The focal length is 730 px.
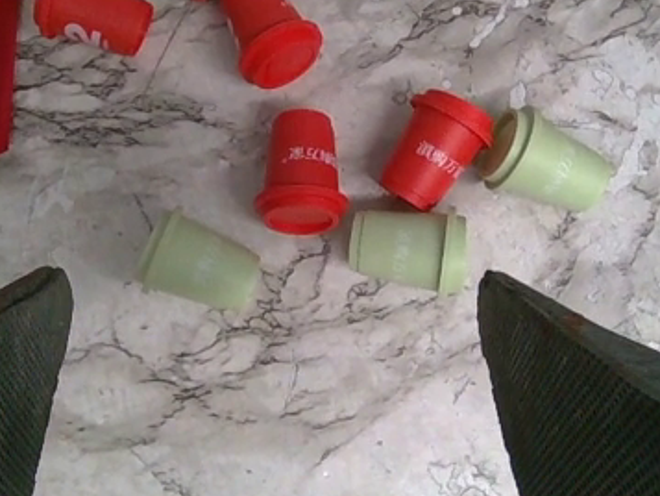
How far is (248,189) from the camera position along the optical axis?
0.989ft

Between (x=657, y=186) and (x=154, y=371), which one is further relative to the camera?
(x=657, y=186)

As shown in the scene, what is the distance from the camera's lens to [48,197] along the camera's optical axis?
296mm

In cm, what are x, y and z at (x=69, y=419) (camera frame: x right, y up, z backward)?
(-10.4, -6.8, -28.7)

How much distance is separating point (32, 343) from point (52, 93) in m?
0.205

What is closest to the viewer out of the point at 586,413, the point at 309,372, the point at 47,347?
the point at 586,413

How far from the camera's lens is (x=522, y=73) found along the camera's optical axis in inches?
12.35

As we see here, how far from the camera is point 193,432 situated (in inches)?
11.41

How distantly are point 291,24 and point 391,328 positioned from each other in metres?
0.127

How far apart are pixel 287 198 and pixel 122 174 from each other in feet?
0.256

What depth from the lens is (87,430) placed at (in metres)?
0.287

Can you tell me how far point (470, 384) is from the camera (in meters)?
0.298

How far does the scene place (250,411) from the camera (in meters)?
0.292

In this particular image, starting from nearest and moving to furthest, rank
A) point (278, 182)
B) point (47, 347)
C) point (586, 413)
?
point (586, 413) < point (47, 347) < point (278, 182)

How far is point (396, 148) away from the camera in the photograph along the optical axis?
0.286 m

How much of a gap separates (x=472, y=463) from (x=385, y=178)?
11.7cm

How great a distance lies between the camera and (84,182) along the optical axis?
0.298m

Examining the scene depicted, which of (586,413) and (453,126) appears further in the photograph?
(453,126)

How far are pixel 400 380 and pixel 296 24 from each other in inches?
5.76

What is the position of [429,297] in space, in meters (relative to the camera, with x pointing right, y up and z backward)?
(0.040, -0.020, -0.301)

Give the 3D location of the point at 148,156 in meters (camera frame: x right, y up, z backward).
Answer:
(-0.077, 0.039, -0.301)

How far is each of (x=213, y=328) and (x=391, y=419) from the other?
0.079 metres

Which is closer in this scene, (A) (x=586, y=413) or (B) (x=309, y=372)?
(A) (x=586, y=413)
